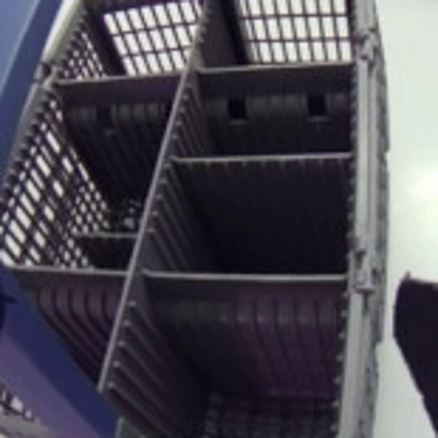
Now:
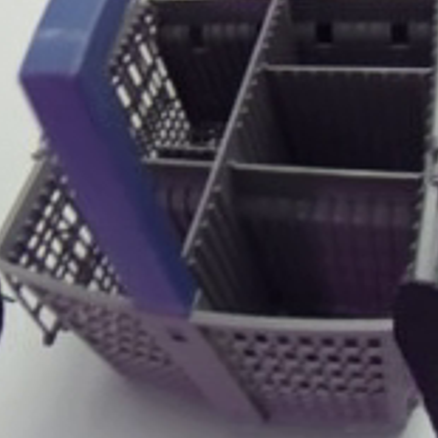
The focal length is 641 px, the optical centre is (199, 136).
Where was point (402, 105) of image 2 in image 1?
[322, 193]
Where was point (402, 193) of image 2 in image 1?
[327, 293]
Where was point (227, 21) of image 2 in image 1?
[135, 101]
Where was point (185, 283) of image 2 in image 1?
[103, 418]
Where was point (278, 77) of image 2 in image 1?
[189, 169]
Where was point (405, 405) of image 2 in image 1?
out of view
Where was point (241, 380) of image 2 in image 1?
out of view
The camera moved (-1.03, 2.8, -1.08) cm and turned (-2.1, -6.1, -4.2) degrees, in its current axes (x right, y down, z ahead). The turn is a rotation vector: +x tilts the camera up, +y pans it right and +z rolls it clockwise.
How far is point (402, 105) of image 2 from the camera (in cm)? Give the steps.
In image 1: (322, 193)
Lens distortion: too large to triangulate
Depth ≈ 24.9 cm
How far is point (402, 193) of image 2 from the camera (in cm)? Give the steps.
In image 1: (327, 293)
Lens distortion: too large to triangulate
Depth ≈ 21.1 cm
